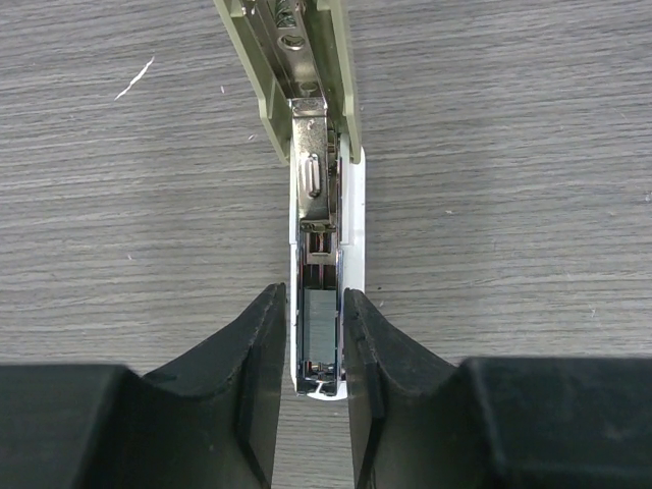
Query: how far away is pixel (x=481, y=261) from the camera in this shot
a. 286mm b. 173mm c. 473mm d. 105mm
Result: b
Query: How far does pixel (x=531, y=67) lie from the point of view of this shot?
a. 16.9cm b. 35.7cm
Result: a
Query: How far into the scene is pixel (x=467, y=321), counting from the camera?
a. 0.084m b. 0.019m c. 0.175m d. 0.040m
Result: c
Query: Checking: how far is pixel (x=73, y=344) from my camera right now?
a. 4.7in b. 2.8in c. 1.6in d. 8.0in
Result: d
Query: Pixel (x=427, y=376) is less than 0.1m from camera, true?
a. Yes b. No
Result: a
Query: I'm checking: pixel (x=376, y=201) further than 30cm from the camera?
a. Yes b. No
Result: b
